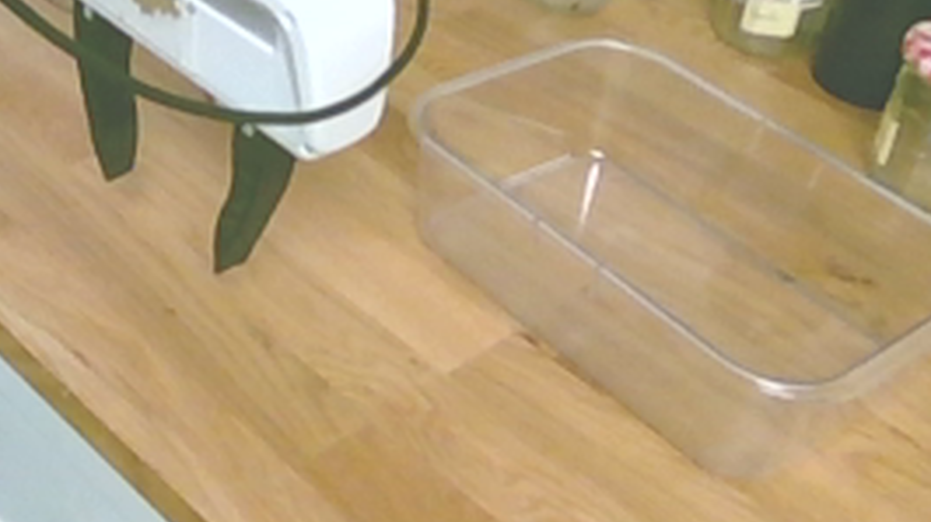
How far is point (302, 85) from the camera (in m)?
0.514
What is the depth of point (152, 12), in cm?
57.4
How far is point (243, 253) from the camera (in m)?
0.622
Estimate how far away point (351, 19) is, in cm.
50.7
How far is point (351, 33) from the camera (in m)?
0.509
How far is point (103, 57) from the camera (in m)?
0.628
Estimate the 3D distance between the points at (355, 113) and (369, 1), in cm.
4.4
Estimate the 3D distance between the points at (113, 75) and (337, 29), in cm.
16.3
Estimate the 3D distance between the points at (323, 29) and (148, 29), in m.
0.109
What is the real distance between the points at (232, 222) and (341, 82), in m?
0.110
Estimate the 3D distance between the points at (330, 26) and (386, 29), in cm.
3.1
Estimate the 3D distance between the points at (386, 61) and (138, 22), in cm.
11.8
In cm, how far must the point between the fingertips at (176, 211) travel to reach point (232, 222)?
5.9
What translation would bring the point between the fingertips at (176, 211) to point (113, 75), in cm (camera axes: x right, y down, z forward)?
-2.7, -6.2, -2.0
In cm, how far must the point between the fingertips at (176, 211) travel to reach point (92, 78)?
7.3
